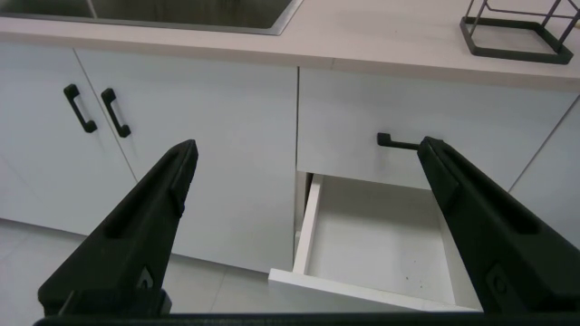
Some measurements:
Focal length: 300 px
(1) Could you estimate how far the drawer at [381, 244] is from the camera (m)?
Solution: roughly 0.65 m
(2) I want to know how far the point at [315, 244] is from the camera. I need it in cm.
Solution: roughly 65 cm
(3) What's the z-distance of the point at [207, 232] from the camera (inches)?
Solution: roughly 30 in
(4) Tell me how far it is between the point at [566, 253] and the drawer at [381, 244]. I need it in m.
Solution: roughly 0.61 m
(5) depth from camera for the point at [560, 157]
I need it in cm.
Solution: roughly 45 cm
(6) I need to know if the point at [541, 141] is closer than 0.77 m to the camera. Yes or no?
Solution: yes
